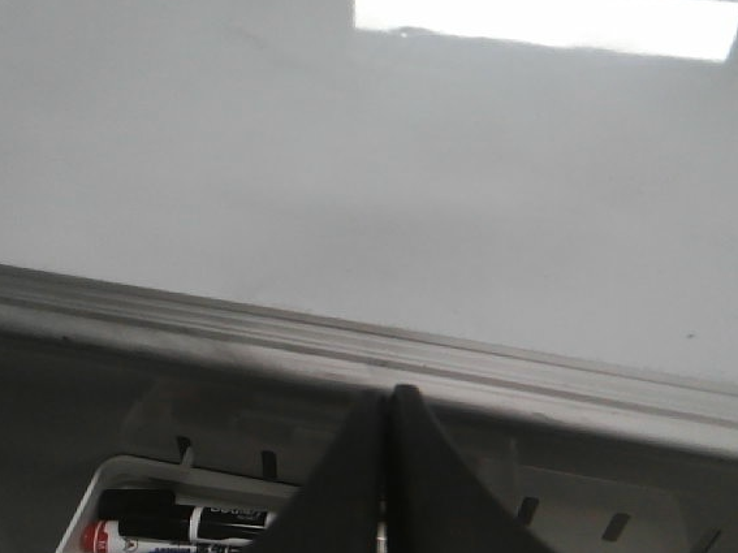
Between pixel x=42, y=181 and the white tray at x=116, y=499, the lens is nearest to pixel x=42, y=181.
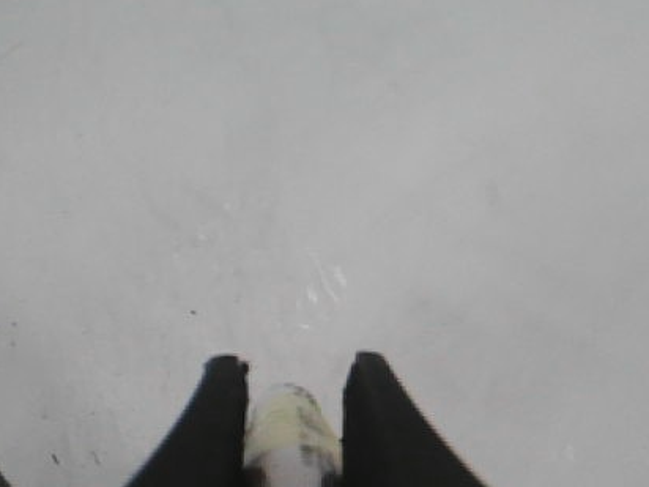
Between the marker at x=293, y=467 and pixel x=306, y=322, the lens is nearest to the marker at x=293, y=467.
